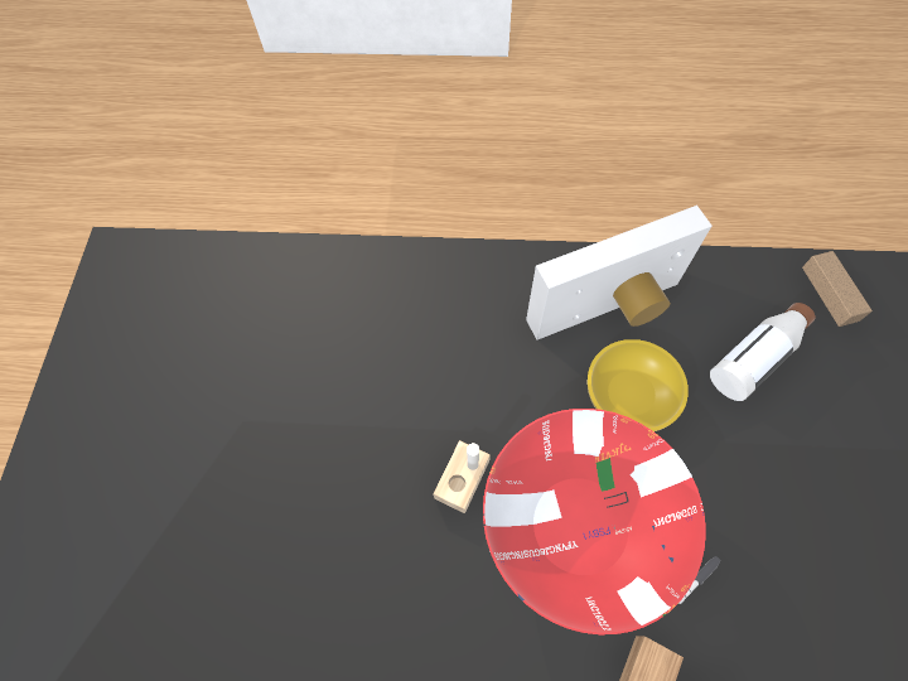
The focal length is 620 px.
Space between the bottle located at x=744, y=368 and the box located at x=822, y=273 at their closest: 1.7 inches
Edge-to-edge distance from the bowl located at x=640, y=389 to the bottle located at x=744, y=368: 1.4 inches
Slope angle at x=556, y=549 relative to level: 0 degrees
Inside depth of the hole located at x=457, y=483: 0.6 inches
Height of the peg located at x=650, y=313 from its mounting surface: 1.6 inches
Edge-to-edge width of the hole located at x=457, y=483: 0.7 inches
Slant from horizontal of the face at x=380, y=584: 0 degrees
